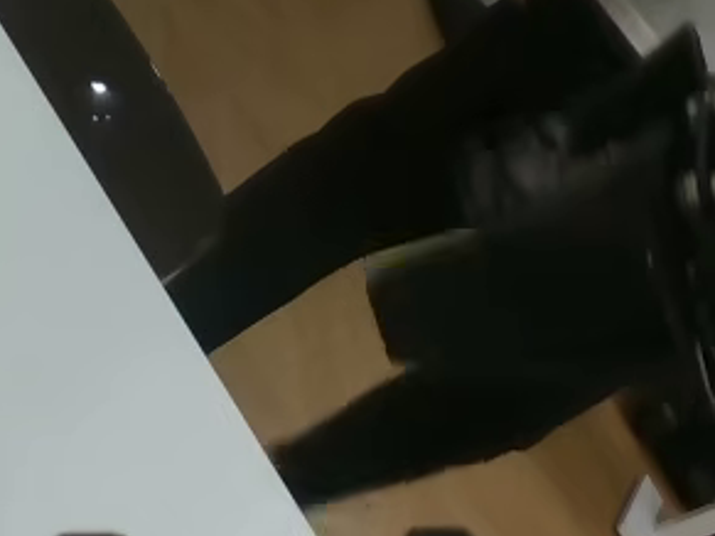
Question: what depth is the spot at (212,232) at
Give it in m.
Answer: 1.231 m

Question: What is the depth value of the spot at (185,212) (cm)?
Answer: 120.6 cm

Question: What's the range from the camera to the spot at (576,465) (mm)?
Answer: 3216 mm

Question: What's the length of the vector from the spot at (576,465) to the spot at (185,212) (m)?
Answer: 2.148 m

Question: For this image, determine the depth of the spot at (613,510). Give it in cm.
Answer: 327.7 cm

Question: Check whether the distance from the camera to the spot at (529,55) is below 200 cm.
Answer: Yes

